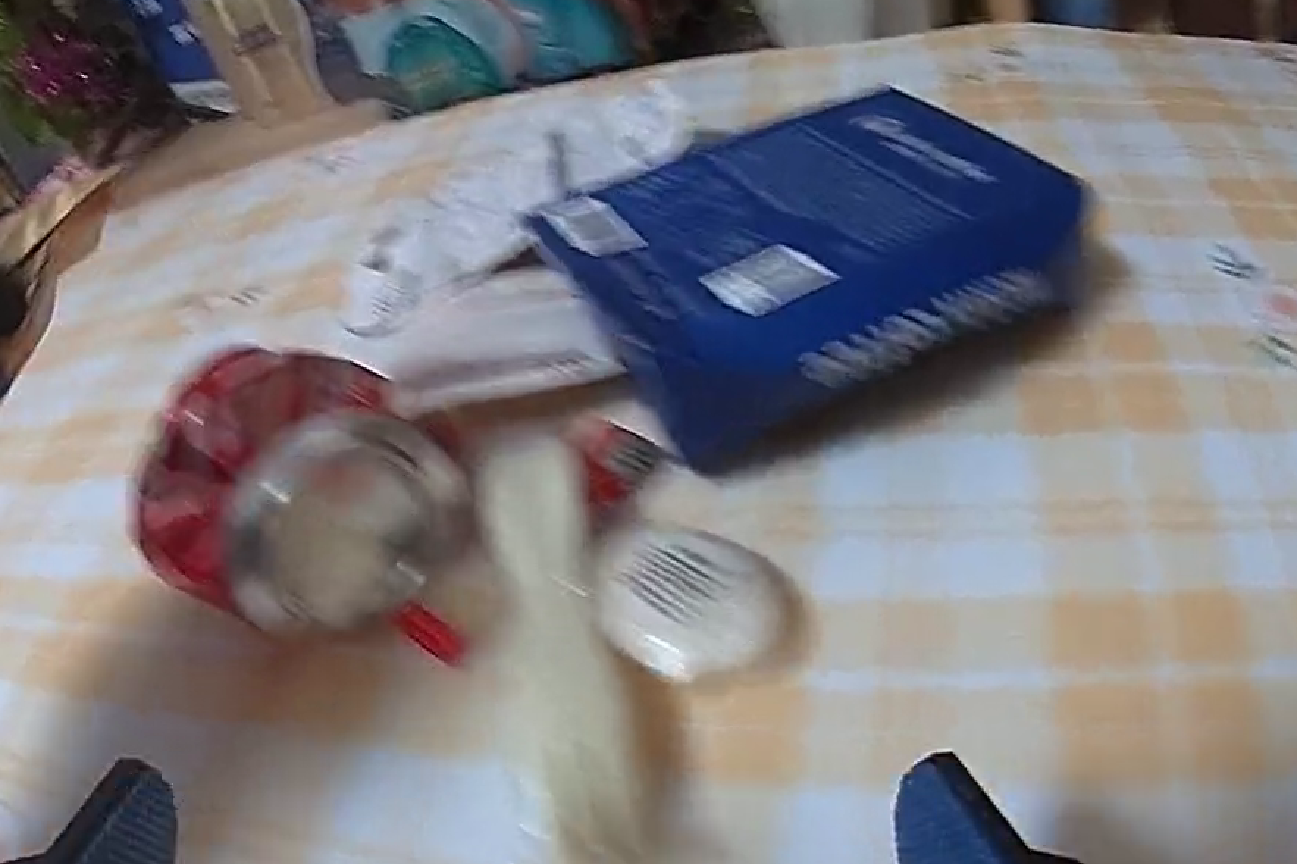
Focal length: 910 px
> Please check if the white round lid's width goes beyond 29 millimetres. Answer yes or no.
Yes.
> What's the distance between the red can at x=273, y=487 and the blue box at x=833, y=266, in millimeters? Roughly is fine. Just the number.
154
> dist the white round lid at x=691, y=597 to the pale wrapper at x=567, y=647, in millimeters? Roughly is fine. Just the number.
34
> Give me the range from the camera to the blue box. I need it in millimeters. Roughly is fine. Just the number.
225
